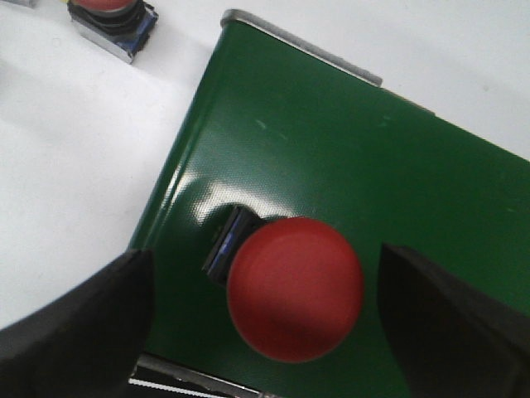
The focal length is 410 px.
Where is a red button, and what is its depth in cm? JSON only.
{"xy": [296, 288], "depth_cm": 11.7}
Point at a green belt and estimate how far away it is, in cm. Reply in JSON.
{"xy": [332, 141], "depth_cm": 19.2}
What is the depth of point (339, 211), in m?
0.191
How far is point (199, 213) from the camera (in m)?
0.179
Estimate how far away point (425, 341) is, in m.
0.093
